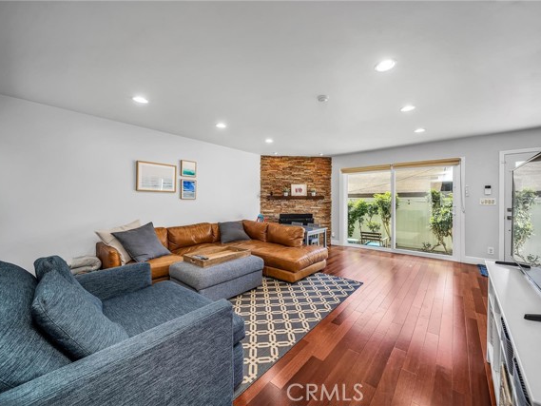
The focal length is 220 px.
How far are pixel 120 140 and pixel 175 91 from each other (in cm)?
157

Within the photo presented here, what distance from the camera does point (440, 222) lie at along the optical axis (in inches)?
169

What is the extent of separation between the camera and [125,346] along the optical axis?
34.8 inches

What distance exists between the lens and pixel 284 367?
1.60m

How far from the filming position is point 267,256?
3.25 m

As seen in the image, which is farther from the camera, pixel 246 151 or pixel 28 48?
pixel 246 151

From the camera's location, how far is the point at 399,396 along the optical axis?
1359mm

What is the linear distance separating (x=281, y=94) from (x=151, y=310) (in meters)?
2.27

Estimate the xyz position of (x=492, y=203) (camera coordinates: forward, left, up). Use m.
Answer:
(3.73, -3.83, -0.02)

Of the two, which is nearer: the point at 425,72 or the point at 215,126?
the point at 425,72

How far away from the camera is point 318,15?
135cm

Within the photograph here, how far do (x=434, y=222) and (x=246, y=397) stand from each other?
462 cm

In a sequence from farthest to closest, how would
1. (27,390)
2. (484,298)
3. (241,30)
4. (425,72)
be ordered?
1. (484,298)
2. (425,72)
3. (241,30)
4. (27,390)

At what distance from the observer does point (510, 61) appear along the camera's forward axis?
173cm

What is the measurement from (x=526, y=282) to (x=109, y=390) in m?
2.36

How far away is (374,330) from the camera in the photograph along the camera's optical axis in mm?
2013

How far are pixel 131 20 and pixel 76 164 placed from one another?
2322 millimetres

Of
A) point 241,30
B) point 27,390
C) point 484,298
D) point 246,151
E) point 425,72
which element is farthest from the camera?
point 246,151

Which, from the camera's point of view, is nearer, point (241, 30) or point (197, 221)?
point (241, 30)

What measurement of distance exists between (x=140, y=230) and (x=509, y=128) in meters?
5.68

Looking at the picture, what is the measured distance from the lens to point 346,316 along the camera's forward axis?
2261 millimetres

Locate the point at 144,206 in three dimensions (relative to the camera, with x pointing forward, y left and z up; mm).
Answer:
(3565, 2003, -60)

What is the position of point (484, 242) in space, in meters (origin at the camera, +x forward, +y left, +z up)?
(3.82, -3.77, -0.70)
